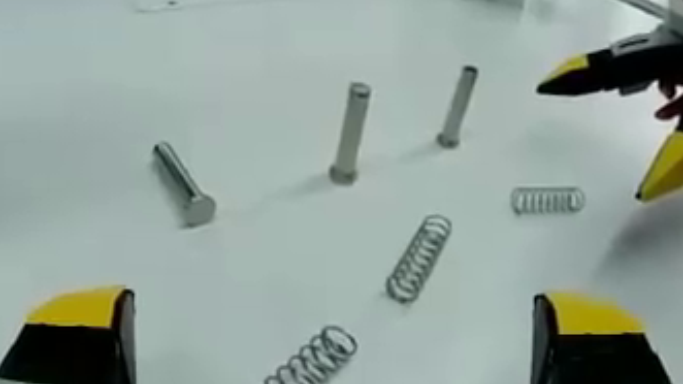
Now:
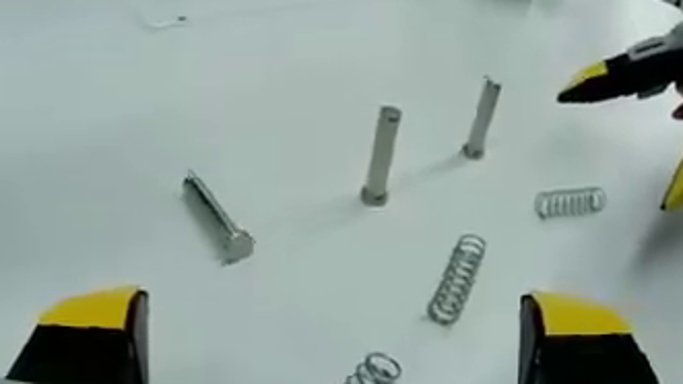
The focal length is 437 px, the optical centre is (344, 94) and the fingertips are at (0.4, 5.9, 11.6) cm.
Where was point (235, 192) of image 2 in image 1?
[206, 164]
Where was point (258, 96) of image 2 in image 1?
[240, 78]
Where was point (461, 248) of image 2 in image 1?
[425, 228]
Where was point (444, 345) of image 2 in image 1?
[403, 324]
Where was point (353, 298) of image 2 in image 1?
[314, 270]
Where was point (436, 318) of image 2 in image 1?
[394, 296]
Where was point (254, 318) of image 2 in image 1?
[213, 284]
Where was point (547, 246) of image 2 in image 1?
[519, 238]
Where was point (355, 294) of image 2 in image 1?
[316, 267]
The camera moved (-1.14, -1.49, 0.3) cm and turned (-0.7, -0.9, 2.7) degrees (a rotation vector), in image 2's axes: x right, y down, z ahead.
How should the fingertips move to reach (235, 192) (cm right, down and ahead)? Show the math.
In image 1: (206, 164)
Lens distortion: small
Corrected for the turn = (206, 164) rotated by (0.7, 0.9, -2.7) degrees = (217, 164)
Disparity in y = 164 - 192 = -28 px
Pixels from centre = 164 - 94 = 70 px
Depth = (focal length × move down - pixels from centre × move ahead) / disparity = (437 × (-1.49) - 70 × 0.3) / (-28) = (-651.13 - 21) / (-28) = -672.13 / (-28) = 24.0 cm
Right of the camera ≈ -6.2 cm
Down from the camera ≈ 5.6 cm
Offset = (right, down, depth) - fingertips = (-6.2, 5.6, 24.0) - (0.4, 5.9, 11.6) = (-6.6, -0.3, 12.4) cm
If I closed now, would that point be between the fingertips? no
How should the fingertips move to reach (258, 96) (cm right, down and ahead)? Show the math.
In image 1: (240, 78)
Lens distortion: small
Corrected for the turn = (240, 78) rotated by (0.7, 0.9, -2.7) degrees = (246, 77)
Disparity in y = 77 - 96 = -19 px
Pixels from centre = 77 - 94 = -17 px
Depth = (focal length × move down - pixels from centre × move ahead) / disparity = (437 × (-1.49) - (-17) × 0.3) / (-19) = (-651.13 - (-5.1)) / (-19) = -646.03 / (-19) = 34.0 cm
Right of the camera = (x - centre x) × depth / focal length = (258 - 344) × 34.0 / 437 = -6.7 cm
Down from the camera = (y - centre y) × depth / focal length = (96 - 94) × 34.0 / 437 = 0.2 cm
Offset = (right, down, depth) - fingertips = (-6.7, 0.2, 34.0) - (0.4, 5.9, 11.6) = (-7.1, -5.7, 22.4) cm
If I closed now, would that point be between the fingertips? no
